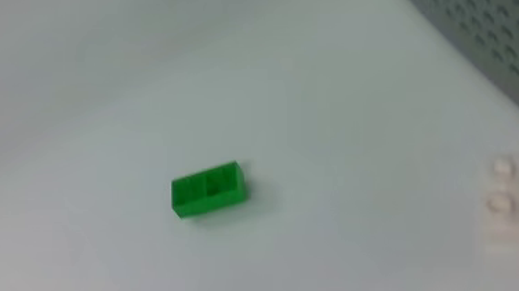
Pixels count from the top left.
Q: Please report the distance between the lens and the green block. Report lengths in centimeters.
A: around 36.9 cm
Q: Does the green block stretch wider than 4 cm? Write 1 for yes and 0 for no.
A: 0
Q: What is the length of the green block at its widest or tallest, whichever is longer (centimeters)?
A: around 3.5 cm
